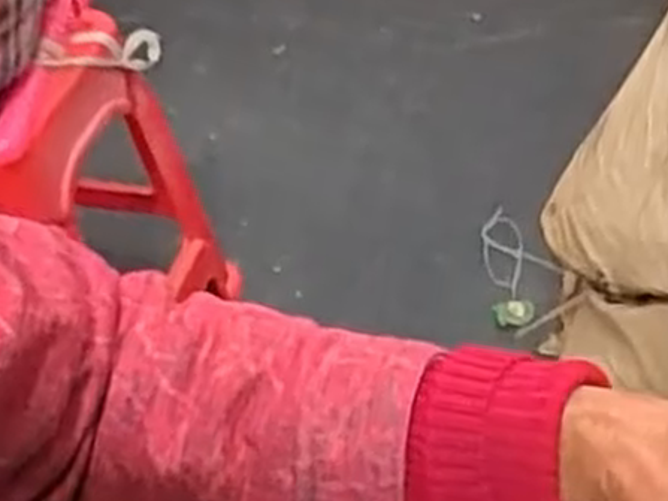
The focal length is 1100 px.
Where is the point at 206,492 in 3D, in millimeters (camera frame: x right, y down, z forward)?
(-40, 76, 349)

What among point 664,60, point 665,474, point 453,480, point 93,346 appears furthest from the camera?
point 664,60

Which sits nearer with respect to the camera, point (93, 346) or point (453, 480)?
point (453, 480)

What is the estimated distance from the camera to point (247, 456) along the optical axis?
0.348 m

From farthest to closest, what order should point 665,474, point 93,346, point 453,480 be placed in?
point 93,346 > point 453,480 > point 665,474

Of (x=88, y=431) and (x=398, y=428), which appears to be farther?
(x=88, y=431)

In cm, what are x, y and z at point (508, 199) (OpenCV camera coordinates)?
(31.3, -9.1, 194.1)

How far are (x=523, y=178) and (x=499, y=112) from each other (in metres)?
0.157

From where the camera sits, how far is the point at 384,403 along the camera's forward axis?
324mm

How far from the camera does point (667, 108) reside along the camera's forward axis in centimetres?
105.0

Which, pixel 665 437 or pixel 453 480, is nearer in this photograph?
pixel 665 437

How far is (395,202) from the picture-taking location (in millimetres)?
1989

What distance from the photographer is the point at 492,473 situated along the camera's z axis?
12.08 inches

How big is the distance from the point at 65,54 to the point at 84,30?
0.258 ft

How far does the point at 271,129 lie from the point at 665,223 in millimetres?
1157

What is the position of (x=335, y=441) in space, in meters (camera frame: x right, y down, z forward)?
(0.001, 0.058, 0.330)

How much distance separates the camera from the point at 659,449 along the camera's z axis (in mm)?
283

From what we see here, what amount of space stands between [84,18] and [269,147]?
769 millimetres

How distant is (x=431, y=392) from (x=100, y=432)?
10.8 centimetres

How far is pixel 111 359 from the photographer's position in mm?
357

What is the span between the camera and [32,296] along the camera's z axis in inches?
12.64

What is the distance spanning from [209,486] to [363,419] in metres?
0.058

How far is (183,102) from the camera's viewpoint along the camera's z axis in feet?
6.886
